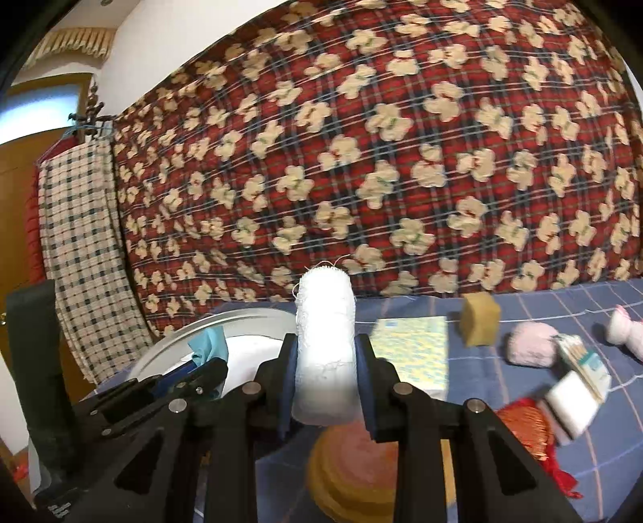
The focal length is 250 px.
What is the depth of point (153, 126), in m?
0.555
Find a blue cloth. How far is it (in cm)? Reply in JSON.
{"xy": [208, 344], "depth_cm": 17.6}
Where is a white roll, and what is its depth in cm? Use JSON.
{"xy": [326, 398], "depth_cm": 9.6}
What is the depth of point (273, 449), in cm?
20.0
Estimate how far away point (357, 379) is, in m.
0.101
